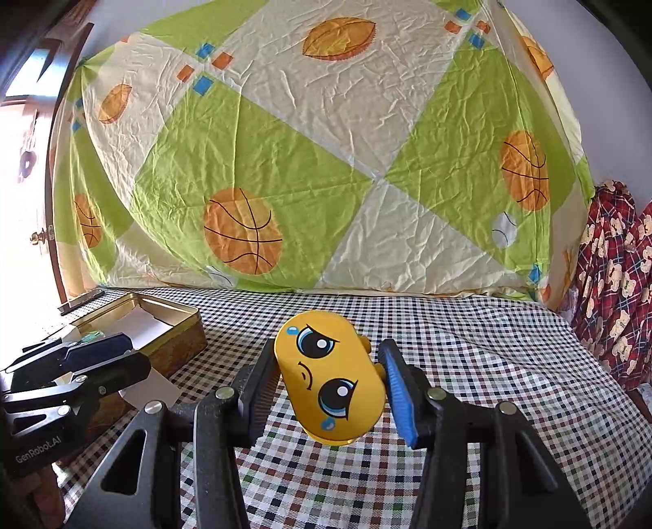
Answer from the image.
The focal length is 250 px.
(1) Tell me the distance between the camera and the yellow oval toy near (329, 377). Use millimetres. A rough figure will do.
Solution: Approximately 96 mm.
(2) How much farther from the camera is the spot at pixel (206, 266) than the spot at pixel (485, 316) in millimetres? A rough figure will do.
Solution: Approximately 111 mm.
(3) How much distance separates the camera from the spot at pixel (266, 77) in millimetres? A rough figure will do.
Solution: Approximately 329 mm.
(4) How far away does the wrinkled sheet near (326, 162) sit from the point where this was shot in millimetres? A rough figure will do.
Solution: Approximately 375 mm.
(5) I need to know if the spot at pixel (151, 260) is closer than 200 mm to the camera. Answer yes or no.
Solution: No.
